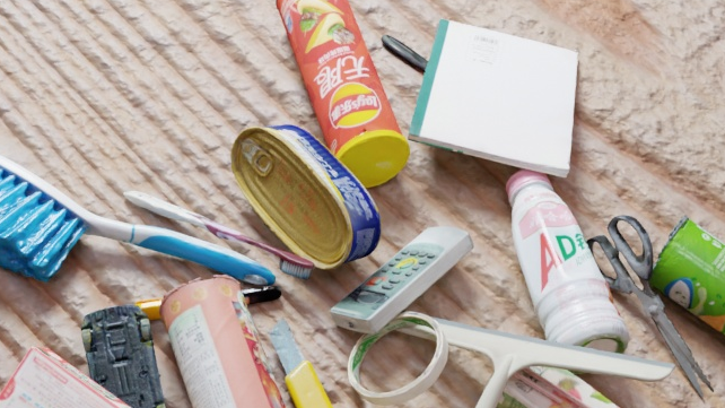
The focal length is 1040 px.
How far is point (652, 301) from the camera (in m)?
0.899
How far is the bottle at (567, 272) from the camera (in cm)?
91.0
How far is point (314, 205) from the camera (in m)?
0.868
